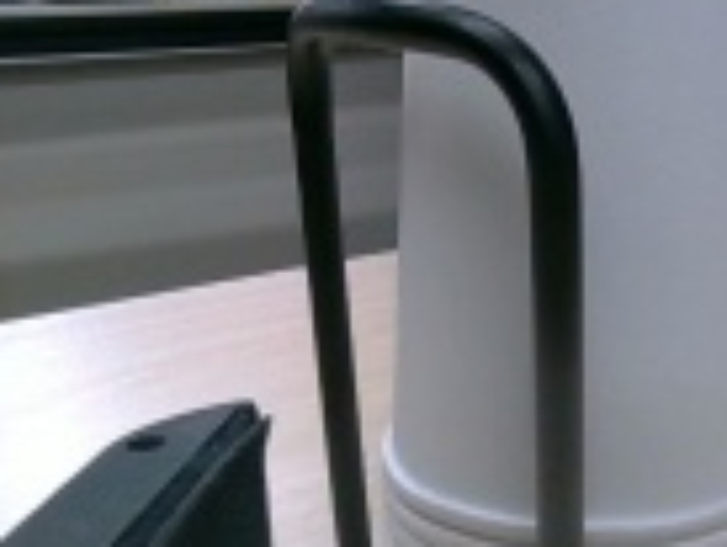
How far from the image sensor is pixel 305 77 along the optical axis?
0.189 metres

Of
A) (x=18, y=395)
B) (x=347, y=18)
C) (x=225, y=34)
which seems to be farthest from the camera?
(x=225, y=34)

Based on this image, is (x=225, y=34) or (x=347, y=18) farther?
(x=225, y=34)

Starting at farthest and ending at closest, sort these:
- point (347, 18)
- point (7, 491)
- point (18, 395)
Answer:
point (18, 395) > point (7, 491) > point (347, 18)

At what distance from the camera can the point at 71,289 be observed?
165.3cm

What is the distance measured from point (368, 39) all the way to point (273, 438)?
21.9cm

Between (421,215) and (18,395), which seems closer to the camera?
(421,215)

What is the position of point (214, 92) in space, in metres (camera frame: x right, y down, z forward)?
(-0.193, -0.244, 1.693)

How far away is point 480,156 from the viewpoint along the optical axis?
0.166m

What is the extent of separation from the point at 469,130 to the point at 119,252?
1.542 m

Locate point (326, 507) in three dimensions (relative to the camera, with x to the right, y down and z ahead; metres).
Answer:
(-0.009, 0.062, 0.311)

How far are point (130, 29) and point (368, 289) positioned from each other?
1.099 meters

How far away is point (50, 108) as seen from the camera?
160.6cm

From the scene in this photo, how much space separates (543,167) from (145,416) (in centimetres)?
26.5

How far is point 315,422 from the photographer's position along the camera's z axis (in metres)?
0.369

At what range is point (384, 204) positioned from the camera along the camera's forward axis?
1832 millimetres

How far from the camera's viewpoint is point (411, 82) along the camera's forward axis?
0.178 meters

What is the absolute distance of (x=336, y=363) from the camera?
20.7cm

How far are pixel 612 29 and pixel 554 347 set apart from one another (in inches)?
1.75

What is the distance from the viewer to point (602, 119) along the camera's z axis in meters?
0.159

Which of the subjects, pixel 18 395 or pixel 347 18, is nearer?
pixel 347 18

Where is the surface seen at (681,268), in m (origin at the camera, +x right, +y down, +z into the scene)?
(0.046, -0.001, 0.164)

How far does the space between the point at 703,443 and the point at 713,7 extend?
64mm
